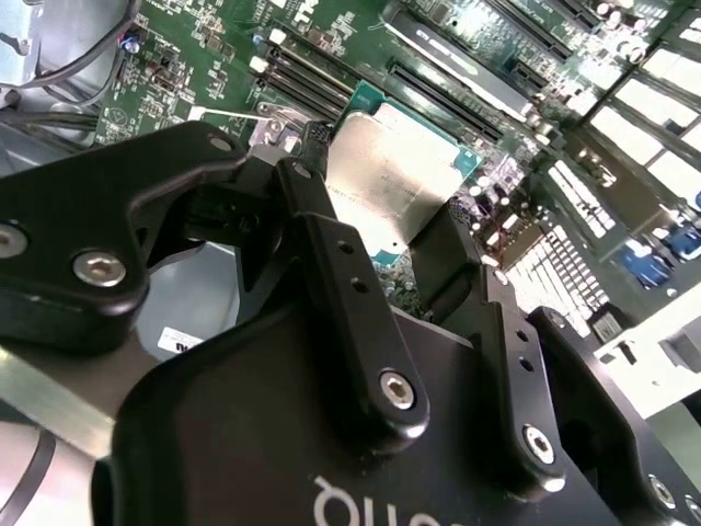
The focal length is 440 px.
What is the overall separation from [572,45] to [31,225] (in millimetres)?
307

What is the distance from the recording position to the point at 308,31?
0.266 meters

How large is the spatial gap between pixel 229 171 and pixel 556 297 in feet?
0.787

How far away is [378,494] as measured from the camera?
0.060m

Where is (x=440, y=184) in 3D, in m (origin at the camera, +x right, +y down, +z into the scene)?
(0.032, -0.026, 0.148)

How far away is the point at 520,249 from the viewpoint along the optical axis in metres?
0.329

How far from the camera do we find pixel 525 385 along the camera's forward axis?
0.086 m

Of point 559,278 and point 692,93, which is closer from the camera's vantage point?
point 692,93

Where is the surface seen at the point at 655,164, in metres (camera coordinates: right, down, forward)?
(0.166, -0.052, 0.232)

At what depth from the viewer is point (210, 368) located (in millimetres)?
63

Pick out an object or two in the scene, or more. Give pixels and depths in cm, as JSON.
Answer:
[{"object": "cpu", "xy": [398, 176], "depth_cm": 14.6}]

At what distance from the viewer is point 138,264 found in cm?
6.6

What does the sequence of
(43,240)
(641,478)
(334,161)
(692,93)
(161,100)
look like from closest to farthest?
(43,240) → (641,478) → (334,161) → (692,93) → (161,100)

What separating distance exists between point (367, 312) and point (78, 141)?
0.345 meters

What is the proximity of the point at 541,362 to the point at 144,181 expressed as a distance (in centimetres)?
9.2

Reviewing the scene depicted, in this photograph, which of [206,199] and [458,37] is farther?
[458,37]

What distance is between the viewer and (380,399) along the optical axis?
0.208 ft

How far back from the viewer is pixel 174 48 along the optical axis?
10.75 inches
